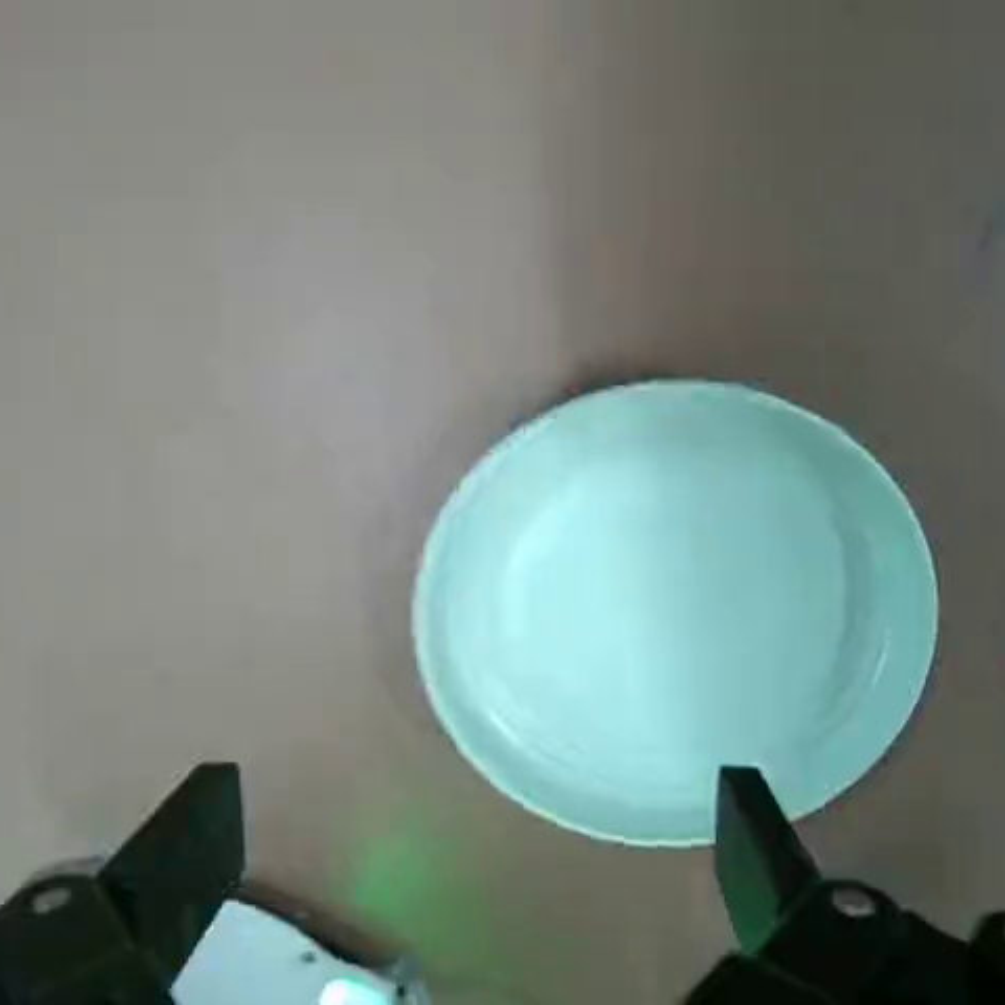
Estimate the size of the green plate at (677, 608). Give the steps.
Actual size ≈ 19.4 cm
Edge pixels: (411, 613), (936, 613)
Size in pixels = 936 - 411 = 525 px
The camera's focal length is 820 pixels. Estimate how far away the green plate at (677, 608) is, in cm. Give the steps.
Distance from the camera = focal length · actual size / size in pixels = 820 · 19.4 / 525 = 30.3 cm
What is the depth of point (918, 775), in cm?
34.0
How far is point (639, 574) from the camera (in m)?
0.318
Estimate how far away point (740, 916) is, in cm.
12.2
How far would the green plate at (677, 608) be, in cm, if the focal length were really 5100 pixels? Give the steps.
Distance from the camera = focal length · actual size / size in pixels = 5100 · 19.4 / 525 = 188.5 cm
